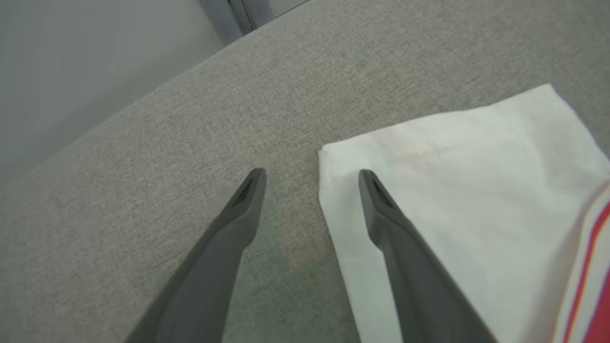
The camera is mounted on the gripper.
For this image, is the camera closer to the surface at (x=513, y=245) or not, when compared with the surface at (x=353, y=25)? yes
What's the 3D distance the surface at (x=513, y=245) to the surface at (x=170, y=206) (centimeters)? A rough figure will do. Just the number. 16
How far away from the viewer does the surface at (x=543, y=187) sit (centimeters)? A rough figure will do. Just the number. 10
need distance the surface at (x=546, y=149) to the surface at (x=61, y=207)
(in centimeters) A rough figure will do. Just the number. 26
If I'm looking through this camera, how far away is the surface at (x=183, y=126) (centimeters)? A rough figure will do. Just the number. 13
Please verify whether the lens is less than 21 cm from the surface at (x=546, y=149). yes
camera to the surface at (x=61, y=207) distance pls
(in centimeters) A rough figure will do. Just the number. 13
